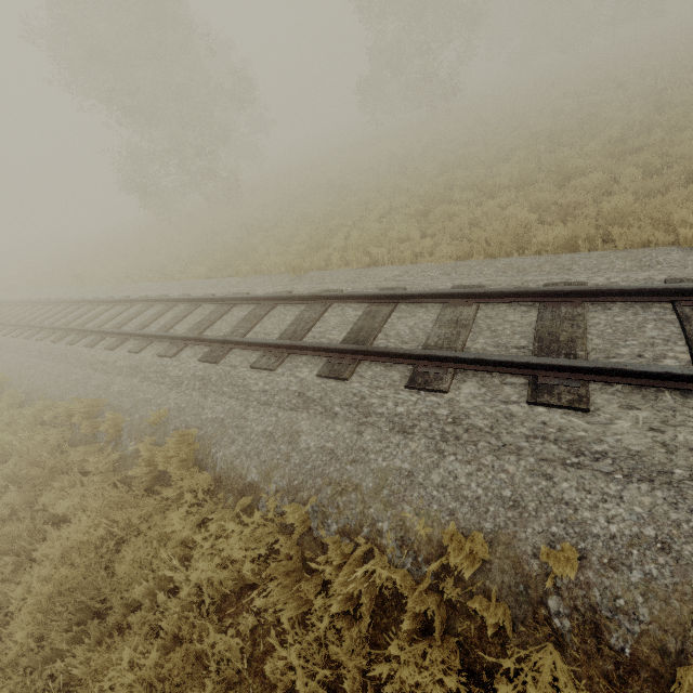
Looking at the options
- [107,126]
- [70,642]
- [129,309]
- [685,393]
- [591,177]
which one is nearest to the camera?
[685,393]

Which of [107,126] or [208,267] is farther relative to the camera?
[107,126]

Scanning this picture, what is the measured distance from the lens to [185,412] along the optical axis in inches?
223

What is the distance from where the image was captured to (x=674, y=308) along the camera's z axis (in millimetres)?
4152

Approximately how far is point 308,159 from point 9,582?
3462 cm

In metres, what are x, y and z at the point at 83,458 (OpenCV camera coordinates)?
(-4.48, 1.91, 5.91)

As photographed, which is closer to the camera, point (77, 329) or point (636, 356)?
point (636, 356)

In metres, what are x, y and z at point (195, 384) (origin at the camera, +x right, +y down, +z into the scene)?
(-2.68, 0.68, 6.14)

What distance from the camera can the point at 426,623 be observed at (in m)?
2.94

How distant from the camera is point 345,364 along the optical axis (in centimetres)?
509

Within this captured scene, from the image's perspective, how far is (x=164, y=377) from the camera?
667 centimetres

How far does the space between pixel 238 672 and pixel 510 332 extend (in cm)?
474

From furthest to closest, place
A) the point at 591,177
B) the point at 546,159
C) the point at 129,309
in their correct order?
the point at 546,159
the point at 129,309
the point at 591,177

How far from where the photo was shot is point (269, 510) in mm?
4102

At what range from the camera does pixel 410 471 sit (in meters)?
3.64

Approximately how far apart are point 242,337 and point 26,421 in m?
5.05

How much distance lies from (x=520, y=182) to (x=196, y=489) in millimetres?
11505

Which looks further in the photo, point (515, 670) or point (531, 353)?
point (531, 353)

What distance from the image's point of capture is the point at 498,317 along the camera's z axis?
500 centimetres

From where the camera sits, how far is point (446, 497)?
3.31 m

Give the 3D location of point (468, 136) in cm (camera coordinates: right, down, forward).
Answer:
(577, -992, 1641)

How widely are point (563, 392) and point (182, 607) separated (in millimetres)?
4526
